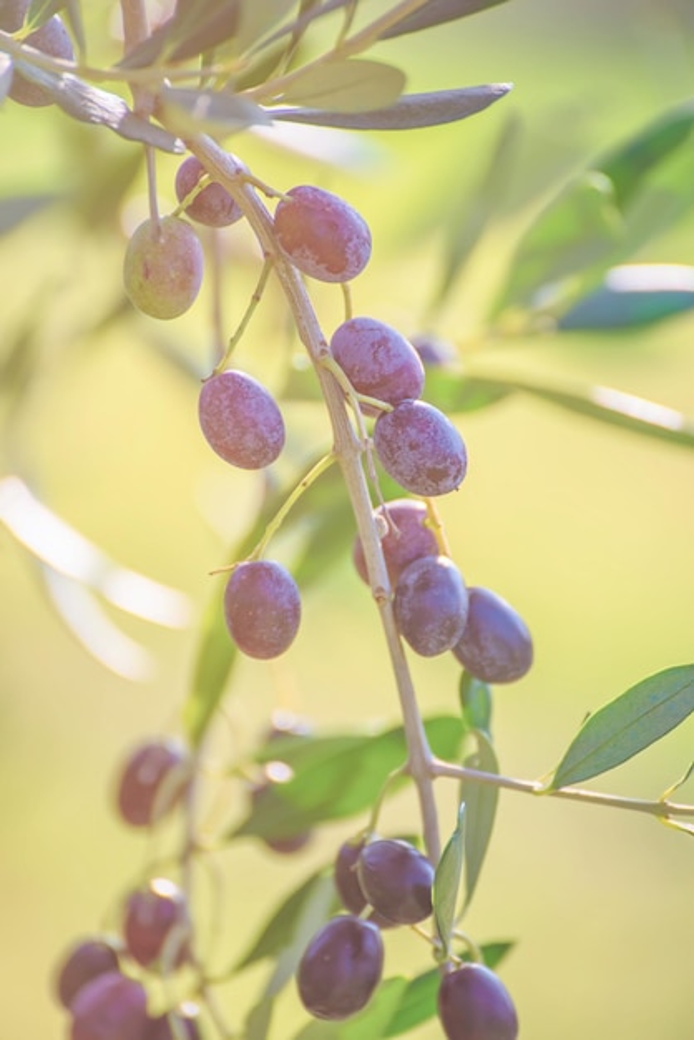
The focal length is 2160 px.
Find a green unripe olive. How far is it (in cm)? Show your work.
Pixel: (163, 268)
Opposite edges: (160, 316), (168, 216)
Apparent span = sqrt((168 - 160)^2 + (316 - 216)^2) = 100 px
Real span ≈ 1.7 cm
Distance = focal length * real span / apparent span = 2160 * 1.7 / 100 = 36.7 cm
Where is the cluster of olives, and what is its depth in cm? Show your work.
Pixel: (445, 600)
Opposite edges: (374, 510), (515, 678)
Apparent span = sqrt((515 - 374)^2 + (678 - 510)^2) = 219 px
Real span ≈ 4.2 cm
Distance = focal length * real span / apparent span = 2160 * 4.2 / 219 = 41.4 cm
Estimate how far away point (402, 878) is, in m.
0.40
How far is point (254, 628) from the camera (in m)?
0.39
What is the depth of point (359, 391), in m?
0.38
